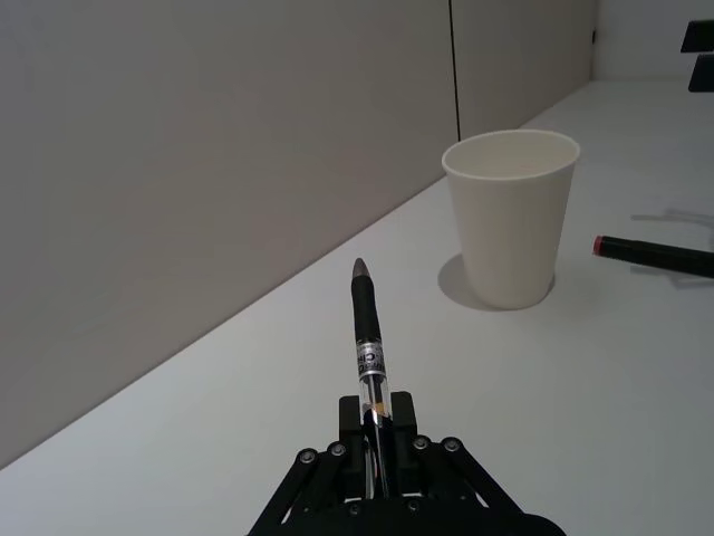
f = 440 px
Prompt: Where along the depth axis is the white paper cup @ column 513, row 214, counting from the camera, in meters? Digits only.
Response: 0.270

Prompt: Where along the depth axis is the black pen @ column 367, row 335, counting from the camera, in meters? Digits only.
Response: 0.178

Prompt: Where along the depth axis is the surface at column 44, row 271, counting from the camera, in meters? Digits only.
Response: 0.273

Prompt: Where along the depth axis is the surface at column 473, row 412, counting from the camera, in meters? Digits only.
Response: 0.248

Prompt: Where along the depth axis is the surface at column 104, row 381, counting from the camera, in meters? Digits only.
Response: 0.317

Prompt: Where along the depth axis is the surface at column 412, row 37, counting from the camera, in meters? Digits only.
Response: 0.446

